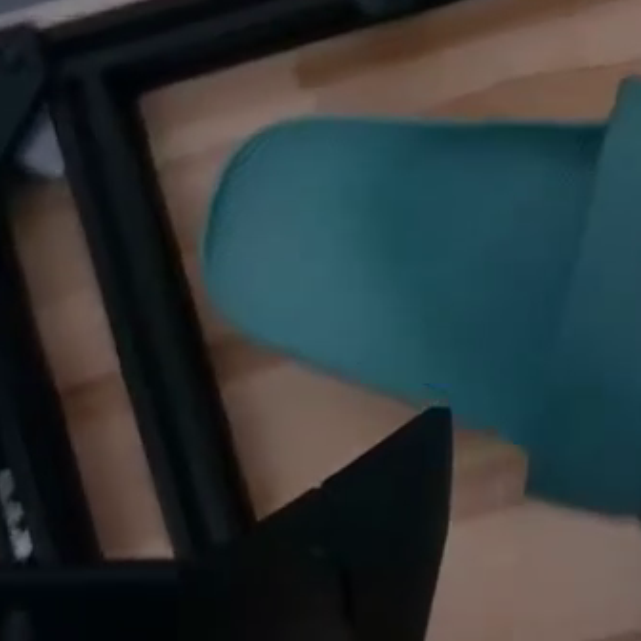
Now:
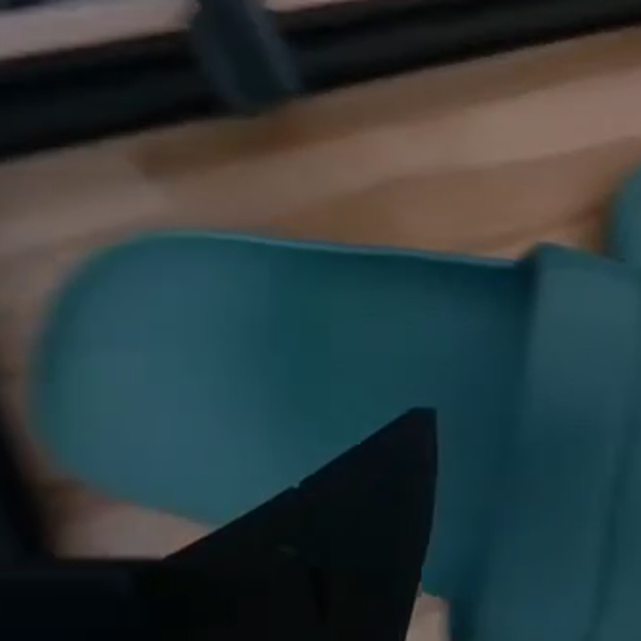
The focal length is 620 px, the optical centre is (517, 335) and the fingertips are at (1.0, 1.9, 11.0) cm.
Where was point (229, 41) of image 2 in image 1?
out of view
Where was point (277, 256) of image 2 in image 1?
[400, 135]
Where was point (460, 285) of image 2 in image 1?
[559, 149]
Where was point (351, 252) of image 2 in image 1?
[460, 126]
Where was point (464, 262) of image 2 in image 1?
[559, 124]
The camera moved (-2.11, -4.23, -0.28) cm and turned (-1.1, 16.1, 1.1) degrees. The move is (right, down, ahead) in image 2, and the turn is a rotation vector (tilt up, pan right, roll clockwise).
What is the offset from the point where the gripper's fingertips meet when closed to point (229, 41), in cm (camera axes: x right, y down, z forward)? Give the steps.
Match in image 1: out of view, so can't triangulate
Depth by eye ≈ 18.6 cm
Right of the camera = (x - centre x) × depth / focal length = (229 - 517) × 18.6 / 620 = -8.6 cm
Down from the camera = (y - centre y) × depth / focal length = (41 - 335) × 18.6 / 620 = -8.8 cm
From the fingertips = (right, down, depth) - fingertips = (-8.6, -8.8, 18.6) - (1.0, 1.9, 11.0) = (-9.6, -10.7, 7.6) cm
Would the fingertips close on that exact spot? no
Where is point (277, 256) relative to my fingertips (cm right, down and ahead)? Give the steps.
Match in image 1: (400, 135)
Lens distortion: small
Without the rotation = (400, 135) rotated by (1.1, -16.1, -1.1) degrees = (198, 105)
Shift in y = 105 - 256 = -151 px
Pixels from centre = 105 - 335 = -230 px
Depth = (focal length × move down - pixels from centre × move ahead) / shift = (620 × (-4.23) - (-230) × (-0.28)) / (-151) = (-2622.6 - 64.4) / (-151) = -2687 / (-151) = 17.8 cm
Right of the camera = (x - centre x) × depth / focal length = (277 - 517) × 17.8 / 620 = -6.9 cm
Down from the camera = (y - centre y) × depth / focal length = (256 - 335) × 17.8 / 620 = -2.3 cm
From the fingertips = (right, down, depth) - fingertips = (-6.9, -2.3, 17.8) - (1.0, 1.9, 11.0) = (-7.9, -4.2, 6.8) cm
Would the fingertips close on that exact spot? no
